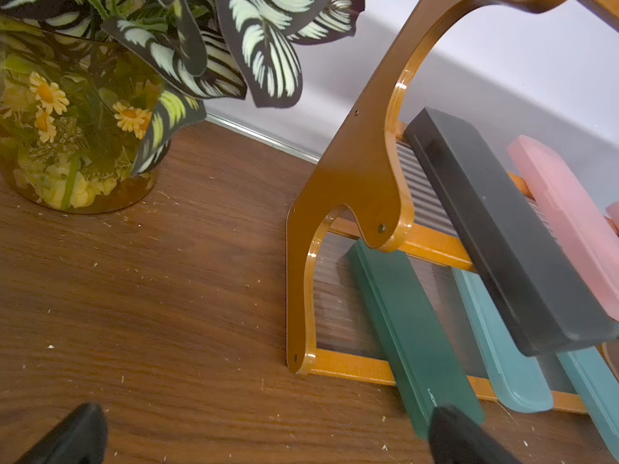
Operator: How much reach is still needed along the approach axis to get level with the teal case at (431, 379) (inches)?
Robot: 5.6
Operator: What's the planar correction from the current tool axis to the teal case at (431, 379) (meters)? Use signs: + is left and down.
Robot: -0.145, 0.161
